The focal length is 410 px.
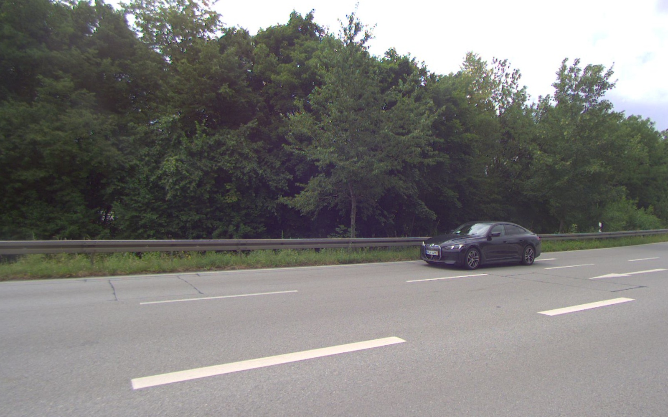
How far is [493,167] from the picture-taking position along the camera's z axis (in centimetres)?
3230

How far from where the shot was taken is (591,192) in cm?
2551

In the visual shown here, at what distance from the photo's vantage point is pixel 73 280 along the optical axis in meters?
8.72

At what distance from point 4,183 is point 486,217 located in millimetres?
28361

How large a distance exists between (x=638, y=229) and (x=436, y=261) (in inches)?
926

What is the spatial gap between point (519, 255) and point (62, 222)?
62.2ft

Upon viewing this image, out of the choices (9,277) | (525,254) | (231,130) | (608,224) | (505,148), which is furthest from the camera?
(505,148)

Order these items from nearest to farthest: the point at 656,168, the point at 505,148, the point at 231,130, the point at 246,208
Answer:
the point at 231,130 → the point at 246,208 → the point at 505,148 → the point at 656,168

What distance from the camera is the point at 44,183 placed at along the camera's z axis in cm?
1854

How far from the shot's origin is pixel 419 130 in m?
15.5

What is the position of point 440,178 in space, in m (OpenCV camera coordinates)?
(6.61, -1.78, 25.38)

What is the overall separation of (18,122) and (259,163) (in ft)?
34.1

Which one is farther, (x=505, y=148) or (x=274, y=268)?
(x=505, y=148)

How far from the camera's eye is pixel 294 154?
837 inches

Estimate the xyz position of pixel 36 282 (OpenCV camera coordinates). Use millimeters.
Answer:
(-6181, 1478, 8547)

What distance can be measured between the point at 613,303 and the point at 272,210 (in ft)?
65.0

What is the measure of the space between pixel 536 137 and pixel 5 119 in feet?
112

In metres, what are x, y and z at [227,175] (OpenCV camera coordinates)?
(-5.70, -1.68, 21.97)

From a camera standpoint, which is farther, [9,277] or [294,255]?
[294,255]

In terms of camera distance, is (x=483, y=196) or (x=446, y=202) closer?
(x=446, y=202)

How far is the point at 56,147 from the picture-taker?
17.8 metres

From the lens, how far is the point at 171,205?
20.4 meters

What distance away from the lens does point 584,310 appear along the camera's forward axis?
6.66 m
